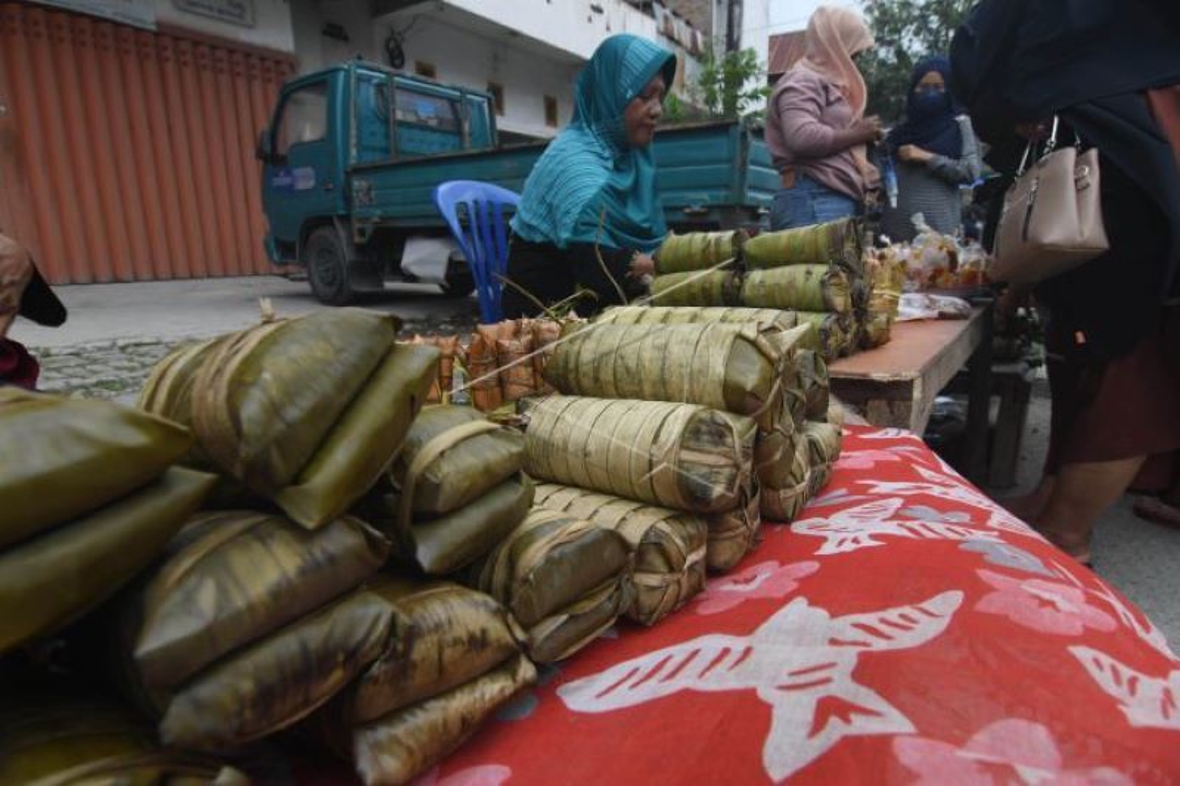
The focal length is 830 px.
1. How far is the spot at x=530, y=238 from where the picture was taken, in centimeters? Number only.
206.7
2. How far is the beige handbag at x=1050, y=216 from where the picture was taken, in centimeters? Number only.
152.7
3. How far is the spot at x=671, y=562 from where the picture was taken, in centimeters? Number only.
92.8
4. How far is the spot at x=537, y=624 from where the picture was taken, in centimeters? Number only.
82.7
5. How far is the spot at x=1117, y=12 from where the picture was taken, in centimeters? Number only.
151.8
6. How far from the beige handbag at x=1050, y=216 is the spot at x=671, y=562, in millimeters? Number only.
1092
